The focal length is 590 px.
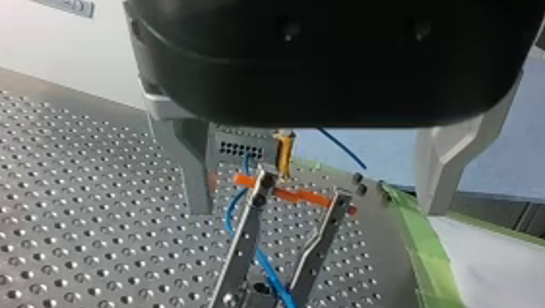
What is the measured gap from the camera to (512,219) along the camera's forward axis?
1.219m

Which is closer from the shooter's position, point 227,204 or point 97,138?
point 227,204

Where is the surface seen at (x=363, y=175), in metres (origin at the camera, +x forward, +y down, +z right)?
(0.693, 0.025, 0.107)

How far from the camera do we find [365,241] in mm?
536

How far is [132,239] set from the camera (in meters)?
0.426

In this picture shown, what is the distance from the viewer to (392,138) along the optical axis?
2.528 feet

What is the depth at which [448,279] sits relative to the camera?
52.2 centimetres

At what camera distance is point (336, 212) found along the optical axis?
188mm

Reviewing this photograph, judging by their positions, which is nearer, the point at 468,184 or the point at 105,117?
the point at 105,117

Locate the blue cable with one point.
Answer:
(286, 301)

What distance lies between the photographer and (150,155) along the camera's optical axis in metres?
0.557

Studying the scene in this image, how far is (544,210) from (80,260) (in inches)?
42.28

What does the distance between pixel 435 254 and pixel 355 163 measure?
0.182 m

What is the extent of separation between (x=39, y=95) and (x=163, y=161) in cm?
15.6

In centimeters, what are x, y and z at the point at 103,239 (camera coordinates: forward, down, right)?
(41.0, 6.0, -11.8)

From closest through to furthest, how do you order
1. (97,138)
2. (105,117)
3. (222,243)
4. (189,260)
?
(189,260)
(222,243)
(97,138)
(105,117)

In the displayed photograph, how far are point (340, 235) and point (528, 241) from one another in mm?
282

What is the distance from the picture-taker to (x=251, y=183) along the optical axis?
185 mm
